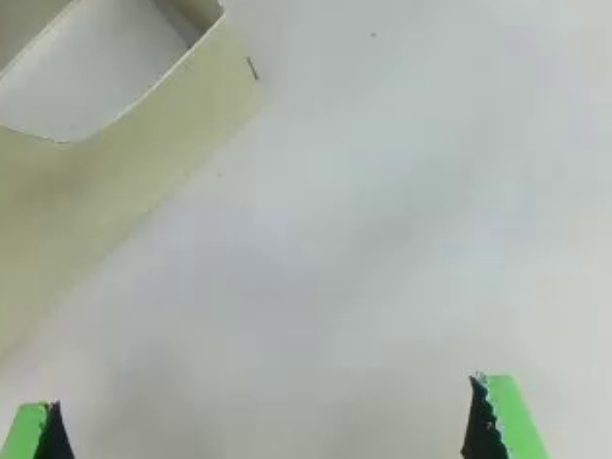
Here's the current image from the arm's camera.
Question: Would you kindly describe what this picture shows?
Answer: A pale yellowish, open box-like object with a curved cut-out sits at the upper left of a plain whitish surface, with two green-and-black gripper fingertips at the bottom edge.

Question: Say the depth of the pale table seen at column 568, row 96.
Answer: roughly 9.4 inches

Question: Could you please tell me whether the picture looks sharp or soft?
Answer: The picture looks rather soft and slightly blurry.

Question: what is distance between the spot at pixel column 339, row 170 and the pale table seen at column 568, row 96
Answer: roughly 3.4 inches

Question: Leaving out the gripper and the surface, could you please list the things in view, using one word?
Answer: Box

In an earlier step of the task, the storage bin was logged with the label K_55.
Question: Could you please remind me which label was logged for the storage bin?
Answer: The storage bin was logged with the label K_55.

